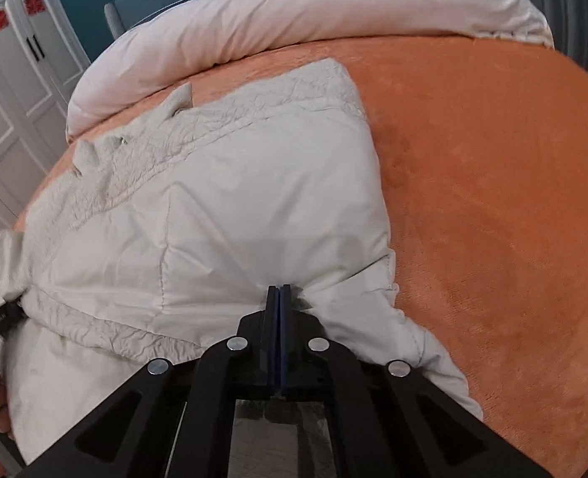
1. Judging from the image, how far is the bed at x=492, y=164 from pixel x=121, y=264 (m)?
About 0.249 m
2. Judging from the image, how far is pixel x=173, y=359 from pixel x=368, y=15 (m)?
About 0.606 m
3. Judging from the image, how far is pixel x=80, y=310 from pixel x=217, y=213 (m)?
About 0.125 m
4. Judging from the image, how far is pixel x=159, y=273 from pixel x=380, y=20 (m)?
About 0.580 m
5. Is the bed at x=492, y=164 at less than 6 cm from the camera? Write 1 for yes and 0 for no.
0
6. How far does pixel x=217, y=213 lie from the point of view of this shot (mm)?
About 123 mm
